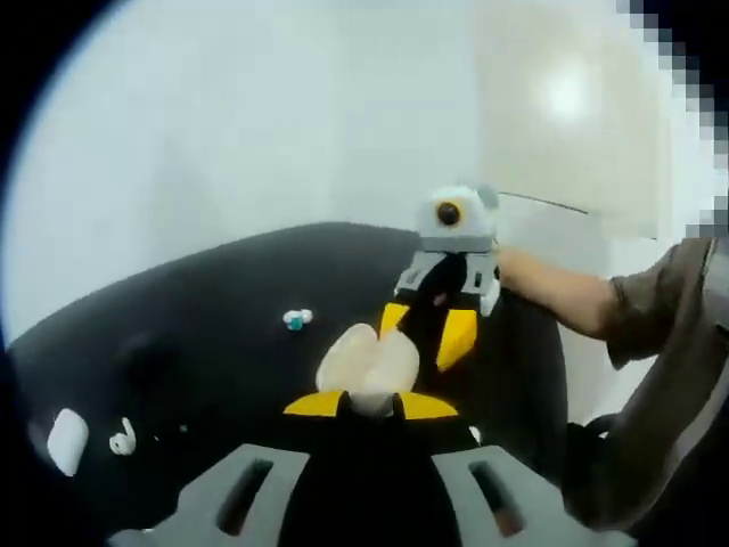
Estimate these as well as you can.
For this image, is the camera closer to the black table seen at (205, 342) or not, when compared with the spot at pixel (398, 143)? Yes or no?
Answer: yes
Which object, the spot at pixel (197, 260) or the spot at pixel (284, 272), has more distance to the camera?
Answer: the spot at pixel (197, 260)
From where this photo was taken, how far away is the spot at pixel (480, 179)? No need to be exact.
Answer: 22 inches
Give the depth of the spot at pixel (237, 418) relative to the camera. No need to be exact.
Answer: 5 inches
